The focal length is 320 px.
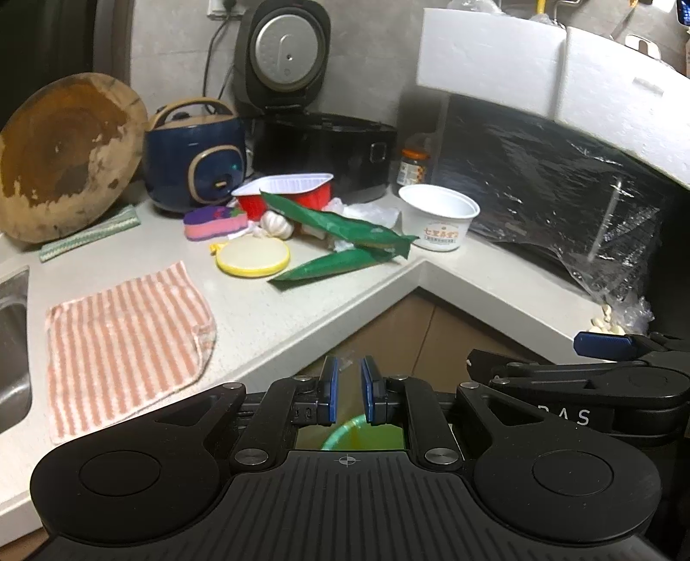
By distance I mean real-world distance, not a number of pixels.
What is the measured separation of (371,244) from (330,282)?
0.082 metres

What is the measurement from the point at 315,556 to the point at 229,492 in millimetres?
21

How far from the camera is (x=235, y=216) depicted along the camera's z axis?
1.719ft

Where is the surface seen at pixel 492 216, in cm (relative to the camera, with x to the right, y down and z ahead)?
(28.5, -13.0, 56.5)

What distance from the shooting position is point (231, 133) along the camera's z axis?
531mm

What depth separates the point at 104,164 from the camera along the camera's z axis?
485 millimetres

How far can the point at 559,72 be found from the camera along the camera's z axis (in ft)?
1.103

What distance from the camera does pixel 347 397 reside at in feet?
1.892

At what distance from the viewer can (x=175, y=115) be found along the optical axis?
54.4 centimetres

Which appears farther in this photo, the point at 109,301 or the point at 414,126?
the point at 414,126

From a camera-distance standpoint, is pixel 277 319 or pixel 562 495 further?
pixel 277 319

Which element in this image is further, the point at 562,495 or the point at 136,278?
the point at 136,278

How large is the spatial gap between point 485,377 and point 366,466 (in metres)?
0.129

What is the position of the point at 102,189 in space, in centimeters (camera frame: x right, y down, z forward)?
(-49.7, -19.4, 49.7)

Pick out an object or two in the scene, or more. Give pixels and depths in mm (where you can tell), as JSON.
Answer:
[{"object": "white paper bowl", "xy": [440, 220], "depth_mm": 503}, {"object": "green liner", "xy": [362, 436], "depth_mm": 661}, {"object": "red tray", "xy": [289, 194], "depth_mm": 500}, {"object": "sink", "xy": [13, 345]}, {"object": "striped cloth", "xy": [125, 341], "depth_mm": 304}]

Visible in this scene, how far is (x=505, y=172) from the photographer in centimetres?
51.3

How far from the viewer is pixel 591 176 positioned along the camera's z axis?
0.387 m

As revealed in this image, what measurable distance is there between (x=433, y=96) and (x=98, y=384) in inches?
34.39
